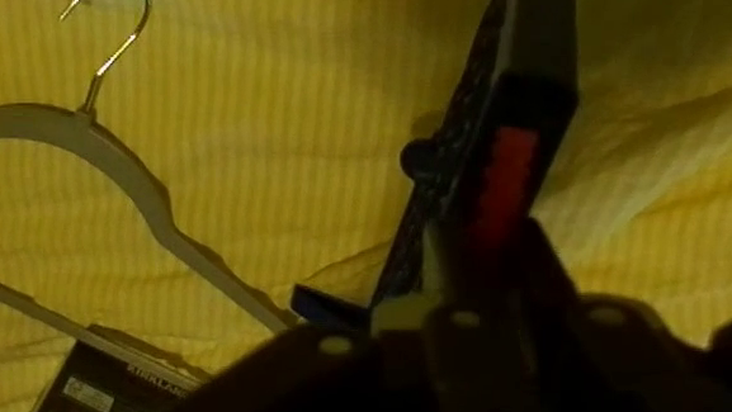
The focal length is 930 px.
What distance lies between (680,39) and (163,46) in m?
0.238

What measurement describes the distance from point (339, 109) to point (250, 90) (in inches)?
1.77

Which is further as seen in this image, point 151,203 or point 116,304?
point 116,304

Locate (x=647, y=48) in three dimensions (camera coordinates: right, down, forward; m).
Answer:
(0.120, -0.068, 0.402)

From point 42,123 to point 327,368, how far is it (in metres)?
0.402

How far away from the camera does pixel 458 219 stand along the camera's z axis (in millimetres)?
166

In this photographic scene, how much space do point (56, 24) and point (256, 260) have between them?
0.538ft

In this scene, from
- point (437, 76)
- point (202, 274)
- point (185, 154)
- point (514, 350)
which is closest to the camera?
point (514, 350)

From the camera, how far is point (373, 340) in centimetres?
12.3

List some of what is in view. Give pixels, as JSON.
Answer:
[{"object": "clothes hanger", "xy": [51, 123]}]

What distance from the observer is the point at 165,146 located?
1.570 feet

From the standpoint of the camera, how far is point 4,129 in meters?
0.481

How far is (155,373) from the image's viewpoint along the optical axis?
1.774 ft

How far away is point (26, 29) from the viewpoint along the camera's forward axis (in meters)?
0.449

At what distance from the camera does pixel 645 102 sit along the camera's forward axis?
1.335 feet

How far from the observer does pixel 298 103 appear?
0.459 metres

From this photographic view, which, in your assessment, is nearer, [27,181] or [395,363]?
[395,363]

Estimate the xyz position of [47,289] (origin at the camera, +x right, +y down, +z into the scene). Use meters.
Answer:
(-0.186, 0.049, 0.538)
